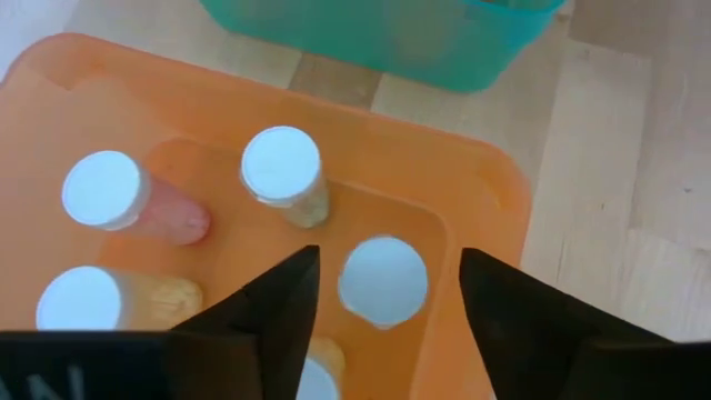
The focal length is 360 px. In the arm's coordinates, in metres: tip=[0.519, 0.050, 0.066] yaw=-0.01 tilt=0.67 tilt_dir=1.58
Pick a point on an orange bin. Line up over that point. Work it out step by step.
Orange bin: at (428, 188)
Where the gripper would land: (391, 267)
Offset right in the picture ≈ 0.020 m
Offset up in the picture ≈ 0.041 m
Picture right, in the arm's axes = (cos(yaw), sin(yaw)) = (cos(-0.01), sin(-0.01)) = (1.000, -0.010)
Picture up, in the arm's axes = (-sin(yaw), cos(yaw)) = (0.010, 1.000)
Move = offset right × picture right + offset up × picture up = 0.020 × (1.000, -0.010) + 0.041 × (0.010, 1.000) = (0.020, 0.041) m
New position = tip + move = (0.519, 0.050) + (0.020, 0.041) = (0.539, 0.091) m
Distance to move = √(0.020² + 0.041²) = 0.046 m
Lined up already (within 0.02 m)? 0.046 ≥ 0.02, so no
